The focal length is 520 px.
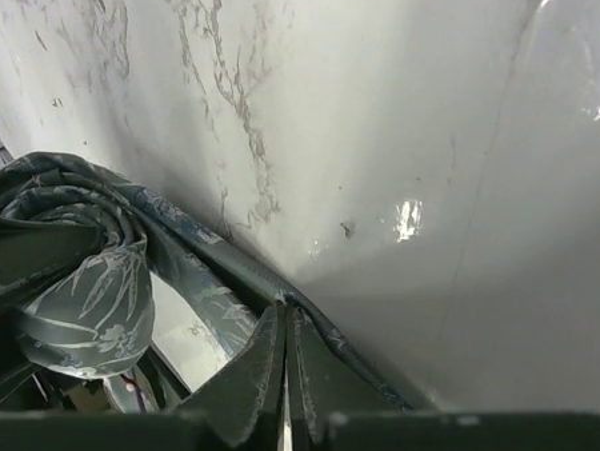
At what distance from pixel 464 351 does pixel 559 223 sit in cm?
3.7

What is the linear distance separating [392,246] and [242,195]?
5.8 cm

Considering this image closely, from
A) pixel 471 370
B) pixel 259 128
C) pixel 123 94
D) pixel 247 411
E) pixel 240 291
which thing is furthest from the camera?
pixel 123 94

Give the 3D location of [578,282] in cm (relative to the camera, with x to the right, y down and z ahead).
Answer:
(3.9, 0.8, 7.3)

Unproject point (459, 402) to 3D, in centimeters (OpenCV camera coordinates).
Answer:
(3.3, 3.7, 10.8)

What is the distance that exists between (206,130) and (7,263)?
0.284ft

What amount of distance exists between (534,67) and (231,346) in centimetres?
13.5

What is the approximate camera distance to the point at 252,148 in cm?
13.1

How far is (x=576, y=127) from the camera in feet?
0.210

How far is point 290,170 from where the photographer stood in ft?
0.399

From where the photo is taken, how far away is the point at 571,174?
6.7 cm

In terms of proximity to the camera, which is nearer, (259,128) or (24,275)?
(259,128)

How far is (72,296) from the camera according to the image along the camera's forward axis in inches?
6.81

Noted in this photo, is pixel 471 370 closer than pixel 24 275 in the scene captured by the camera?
Yes

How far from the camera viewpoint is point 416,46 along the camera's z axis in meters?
0.078

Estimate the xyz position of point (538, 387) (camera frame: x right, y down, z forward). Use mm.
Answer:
(41, 28, 88)

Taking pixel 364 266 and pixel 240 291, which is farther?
pixel 240 291

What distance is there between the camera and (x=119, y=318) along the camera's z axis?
0.182 metres

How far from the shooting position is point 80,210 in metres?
0.197

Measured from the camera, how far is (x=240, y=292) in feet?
0.540

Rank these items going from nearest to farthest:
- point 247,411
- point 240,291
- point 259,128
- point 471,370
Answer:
point 247,411, point 471,370, point 259,128, point 240,291

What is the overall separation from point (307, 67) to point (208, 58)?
3.9cm

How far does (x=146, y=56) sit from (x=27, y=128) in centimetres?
29.4
